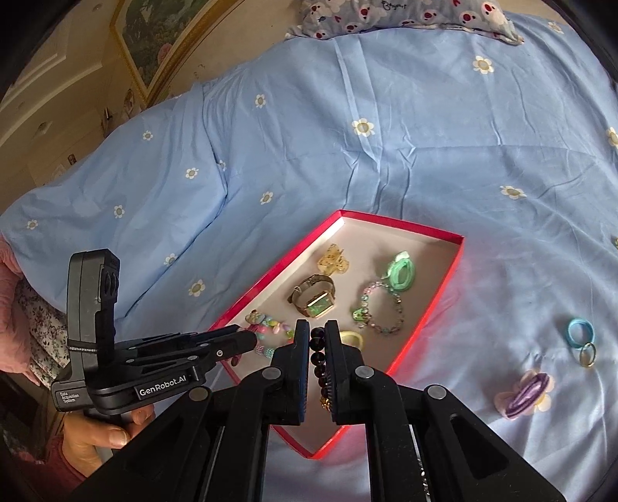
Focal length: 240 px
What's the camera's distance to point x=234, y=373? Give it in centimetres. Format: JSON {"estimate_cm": 23.4}
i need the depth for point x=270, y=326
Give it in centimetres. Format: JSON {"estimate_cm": 28.4}
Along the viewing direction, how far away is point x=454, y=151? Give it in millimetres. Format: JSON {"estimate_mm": 360}
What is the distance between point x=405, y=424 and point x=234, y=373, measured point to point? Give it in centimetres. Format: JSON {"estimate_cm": 23.0}
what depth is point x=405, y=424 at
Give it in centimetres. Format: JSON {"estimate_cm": 4.9}
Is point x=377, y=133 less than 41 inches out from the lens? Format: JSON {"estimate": true}
